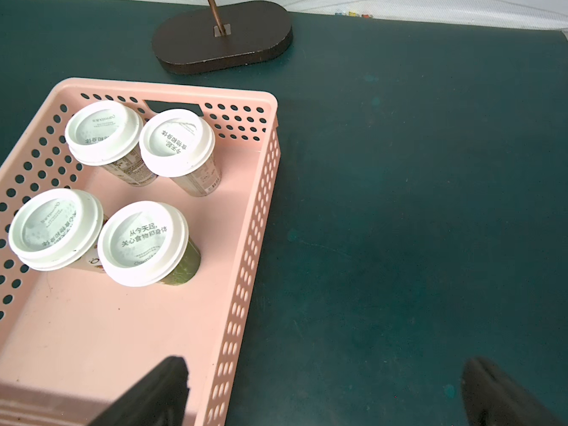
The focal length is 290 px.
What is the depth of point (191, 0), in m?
0.53
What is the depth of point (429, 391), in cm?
26.7
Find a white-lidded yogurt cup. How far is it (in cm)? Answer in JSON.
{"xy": [102, 132], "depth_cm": 30.7}
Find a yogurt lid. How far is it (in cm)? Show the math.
Position in the image: (54, 231)
Edge pixels: (33, 198), (80, 255)
Apparent size = √((80 - 33)² + (255 - 198)²) = 74 px
Physical size ≈ 7.0 cm
Distance from the camera = focal length · physical size / apparent size = 290 · 7.0 / 74 = 27.4 cm
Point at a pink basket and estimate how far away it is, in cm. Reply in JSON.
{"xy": [28, 346], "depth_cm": 28.6}
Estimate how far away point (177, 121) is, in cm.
30.7
